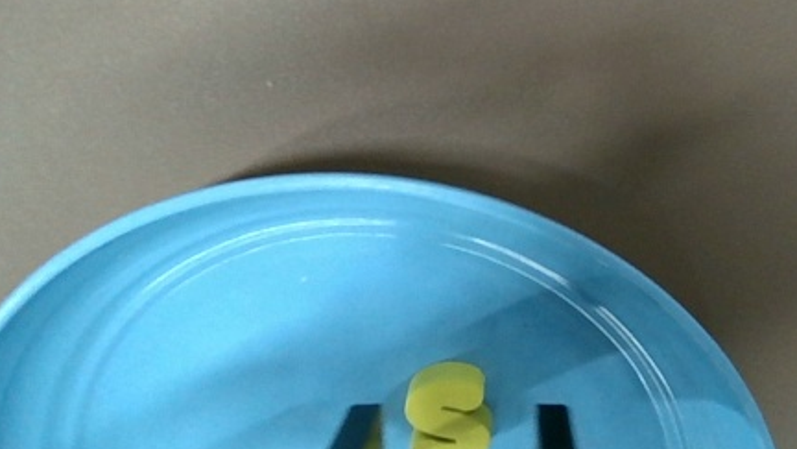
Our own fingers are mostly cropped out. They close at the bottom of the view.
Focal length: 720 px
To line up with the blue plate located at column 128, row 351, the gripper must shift left.
